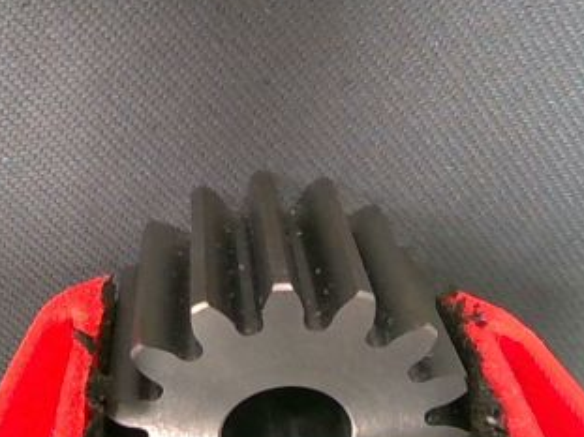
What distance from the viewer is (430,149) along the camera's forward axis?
10.0 centimetres

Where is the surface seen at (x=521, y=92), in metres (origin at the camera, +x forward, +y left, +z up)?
(0.097, -0.029, 0.016)

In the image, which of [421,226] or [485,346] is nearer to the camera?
[485,346]

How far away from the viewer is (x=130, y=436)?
0.082 metres

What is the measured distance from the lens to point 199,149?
0.096 metres

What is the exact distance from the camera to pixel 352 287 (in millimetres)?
75

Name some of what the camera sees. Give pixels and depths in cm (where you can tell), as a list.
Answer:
- larger gear [284,400]
- dark mat [438,15]: 9.0 cm

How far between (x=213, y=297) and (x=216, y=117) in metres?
0.028

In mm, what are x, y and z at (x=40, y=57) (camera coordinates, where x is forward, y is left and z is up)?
(86, 31, 20)

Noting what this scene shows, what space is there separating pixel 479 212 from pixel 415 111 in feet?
0.063

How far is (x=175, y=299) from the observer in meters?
0.085

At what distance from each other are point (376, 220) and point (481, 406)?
27mm

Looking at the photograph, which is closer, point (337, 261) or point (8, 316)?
point (337, 261)

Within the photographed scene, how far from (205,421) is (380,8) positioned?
52 millimetres

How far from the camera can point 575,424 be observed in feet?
0.253

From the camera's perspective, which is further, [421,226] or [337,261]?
[421,226]

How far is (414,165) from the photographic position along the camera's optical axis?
0.332 ft

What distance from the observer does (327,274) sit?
0.081m
